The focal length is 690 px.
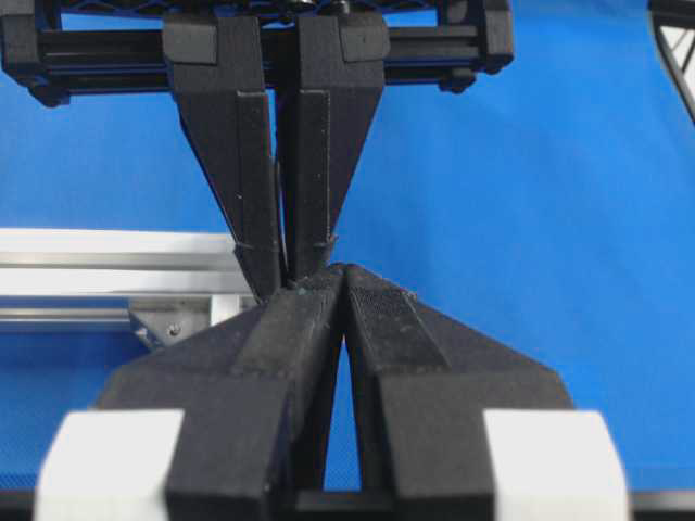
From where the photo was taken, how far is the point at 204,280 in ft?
0.86

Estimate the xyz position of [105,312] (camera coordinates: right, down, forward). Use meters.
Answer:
(-0.088, 0.021, 0.264)

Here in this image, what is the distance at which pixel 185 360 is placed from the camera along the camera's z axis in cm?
8.2

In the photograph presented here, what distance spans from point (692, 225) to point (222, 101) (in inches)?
11.12

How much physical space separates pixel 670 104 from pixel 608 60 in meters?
0.05

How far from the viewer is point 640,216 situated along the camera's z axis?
35.7 centimetres

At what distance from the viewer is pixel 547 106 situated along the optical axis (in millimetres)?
397

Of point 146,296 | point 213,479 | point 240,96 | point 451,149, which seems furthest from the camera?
point 451,149

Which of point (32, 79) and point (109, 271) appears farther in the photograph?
point (109, 271)

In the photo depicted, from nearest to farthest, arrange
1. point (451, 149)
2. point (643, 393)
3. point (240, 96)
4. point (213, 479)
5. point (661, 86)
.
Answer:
point (213, 479)
point (240, 96)
point (643, 393)
point (451, 149)
point (661, 86)

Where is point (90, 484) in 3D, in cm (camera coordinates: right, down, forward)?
(-2.2, 2.0, 6.1)

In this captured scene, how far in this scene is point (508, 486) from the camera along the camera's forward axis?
6.1 centimetres

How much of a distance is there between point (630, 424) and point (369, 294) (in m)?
0.21

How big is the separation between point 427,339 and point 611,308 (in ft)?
0.84

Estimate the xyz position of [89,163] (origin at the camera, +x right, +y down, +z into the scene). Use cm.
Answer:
(-11.4, -4.3, 32.1)

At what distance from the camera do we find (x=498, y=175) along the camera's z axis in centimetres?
35.9

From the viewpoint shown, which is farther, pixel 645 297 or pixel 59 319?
pixel 645 297

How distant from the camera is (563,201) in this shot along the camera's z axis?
35.5 cm

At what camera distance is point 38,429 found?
0.25 m

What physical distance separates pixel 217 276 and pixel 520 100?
22.4 cm

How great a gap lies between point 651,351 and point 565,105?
0.16 meters

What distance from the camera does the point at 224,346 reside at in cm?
8.8

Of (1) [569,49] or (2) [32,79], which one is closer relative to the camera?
(2) [32,79]
